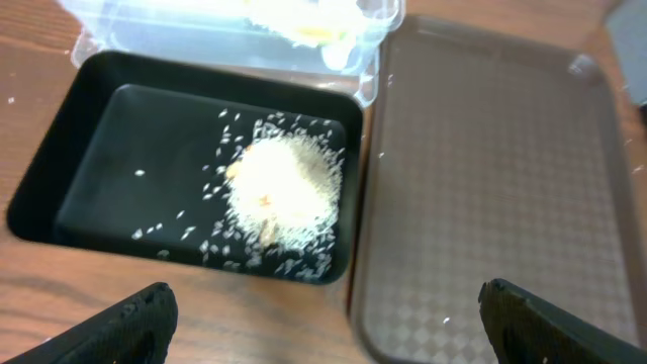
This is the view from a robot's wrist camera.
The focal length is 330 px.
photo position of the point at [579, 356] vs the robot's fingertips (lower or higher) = lower
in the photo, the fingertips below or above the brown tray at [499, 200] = below
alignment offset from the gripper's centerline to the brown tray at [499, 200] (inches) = right: 7, then down: 4
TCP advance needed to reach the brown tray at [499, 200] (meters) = 0.24
